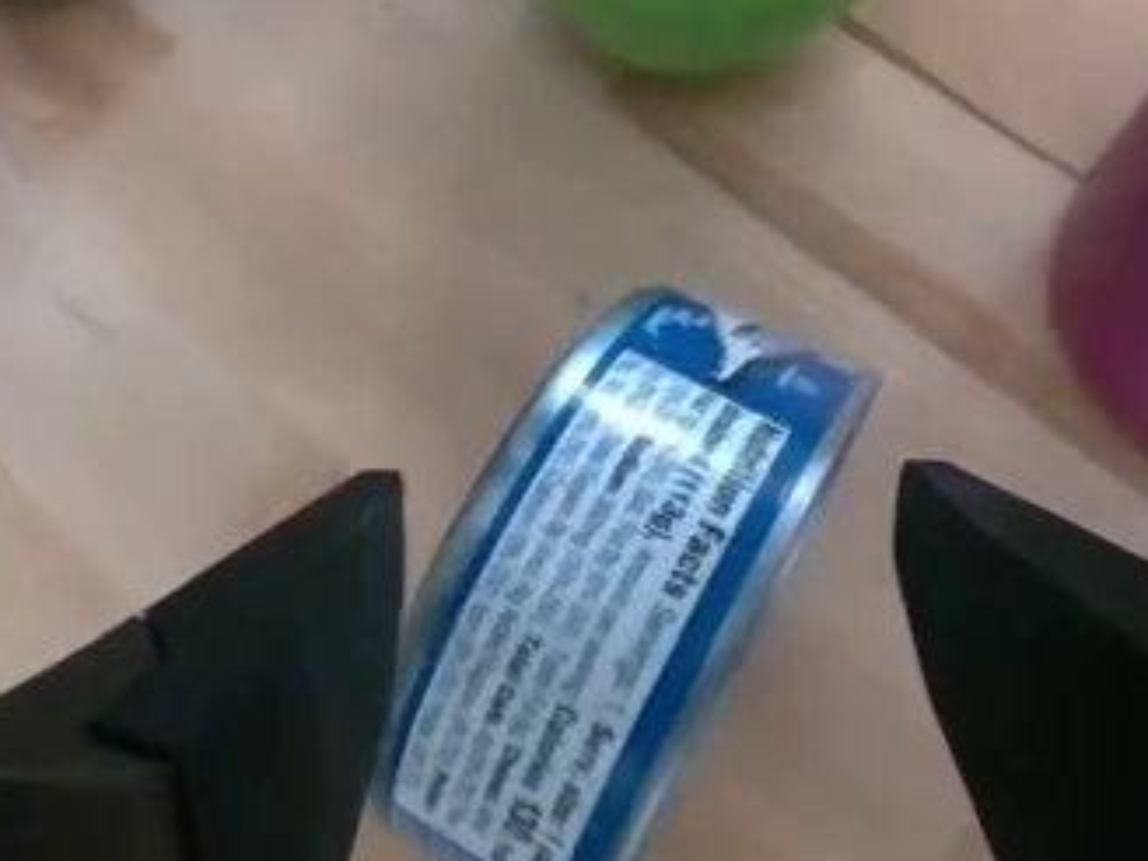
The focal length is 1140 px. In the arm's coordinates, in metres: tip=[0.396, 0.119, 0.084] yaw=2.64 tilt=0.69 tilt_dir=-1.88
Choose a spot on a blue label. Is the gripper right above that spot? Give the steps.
Blue label: at (628, 607)
Going straight down, the gripper lands at: (685, 543)
Error right in the picture ≈ -0.006 m
Error up in the picture ≈ -0.006 m
Picture right, in the arm's axes = (cos(yaw), sin(yaw)) = (cos(2.64), sin(2.64)) = (-0.877, 0.481)
Picture up, in the arm's axes = (-sin(yaw), cos(yaw)) = (-0.481, -0.877)
Move = error right × picture right + error up × picture up = -0.006 × (-0.877, 0.481) + (-0.006) × (-0.481, -0.877) = (0.008, 0.002) m
New position = tip + move = (0.396, 0.119) + (0.008, 0.002) = (0.404, 0.121) m
Distance to move = √(0.008² + 0.002²) = 0.008 m
Lined up (within 0.02 m)? 0.008 < 0.02, so yes
